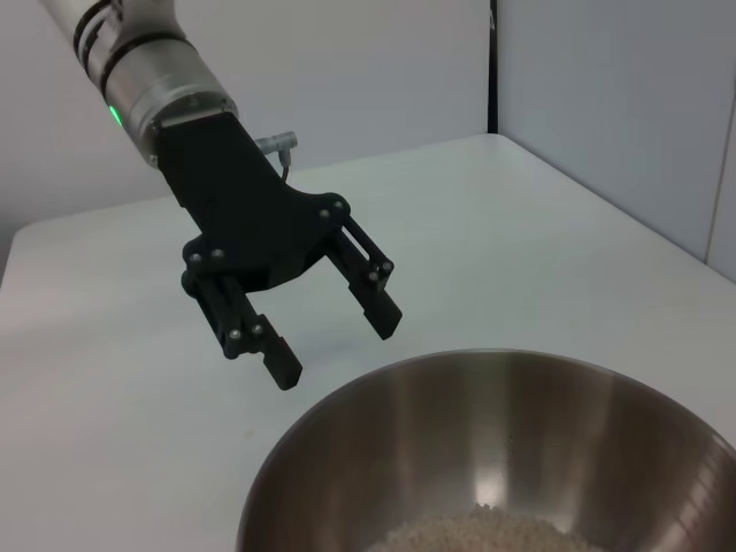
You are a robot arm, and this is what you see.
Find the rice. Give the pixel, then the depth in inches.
483,533, 14.9 in
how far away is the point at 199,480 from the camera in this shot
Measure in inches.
17.3 in or so.
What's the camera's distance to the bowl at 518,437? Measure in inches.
That's 15.6 in.
